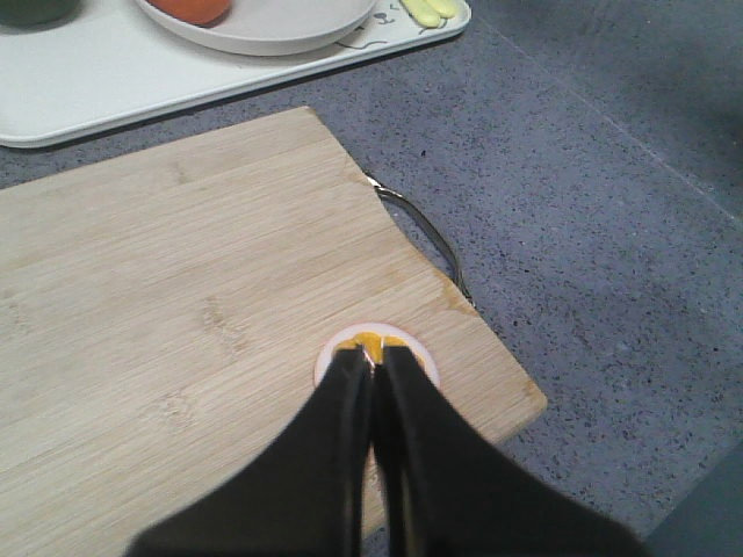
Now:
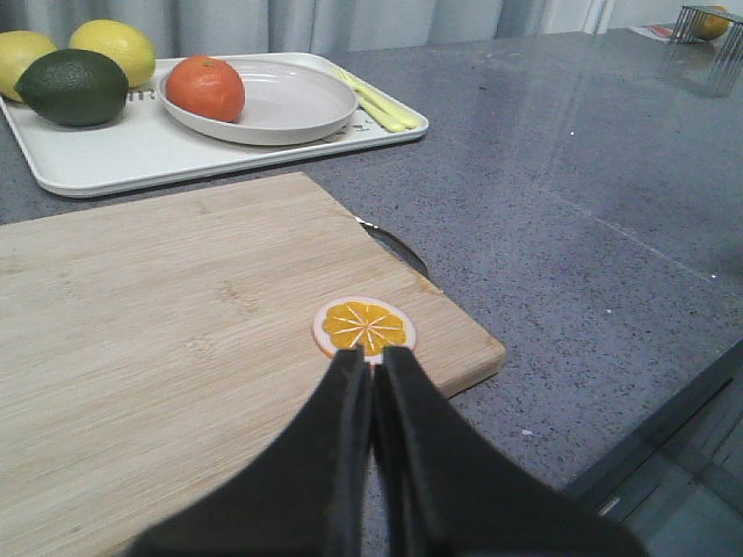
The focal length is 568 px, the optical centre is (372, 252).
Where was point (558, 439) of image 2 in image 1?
hidden
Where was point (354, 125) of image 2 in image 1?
[376, 15]
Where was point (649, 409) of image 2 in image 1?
[707, 469]
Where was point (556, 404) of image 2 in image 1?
[600, 466]
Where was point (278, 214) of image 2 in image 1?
[275, 180]
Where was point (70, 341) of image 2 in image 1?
[19, 404]
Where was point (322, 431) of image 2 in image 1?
on the gripper
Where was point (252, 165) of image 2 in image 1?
[246, 89]
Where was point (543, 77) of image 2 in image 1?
out of view
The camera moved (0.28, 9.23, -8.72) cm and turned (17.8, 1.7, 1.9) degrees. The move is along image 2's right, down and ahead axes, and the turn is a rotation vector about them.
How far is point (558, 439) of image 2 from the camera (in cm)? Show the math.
In image 1: hidden, so can't triangulate
Depth ≈ 30.0 cm
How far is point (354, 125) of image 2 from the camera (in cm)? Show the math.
In image 1: (376, 15)
Lens distortion: small
Corrected for the turn = (376, 15) rotated by (-17.8, -1.7, -1.9) degrees = (355, 204)
Disparity in y = 204 - 125 = 79 px
Pixels from centre = 204 - 252 = -48 px
Depth = (focal length × move down - pixels from centre × move ahead) / disparity = (568 × 9.23 - (-48) × (-8.72)) / 79 = (5242.64 - 418.56) / 79 = 4824.08 / 79 = 61.1 cm
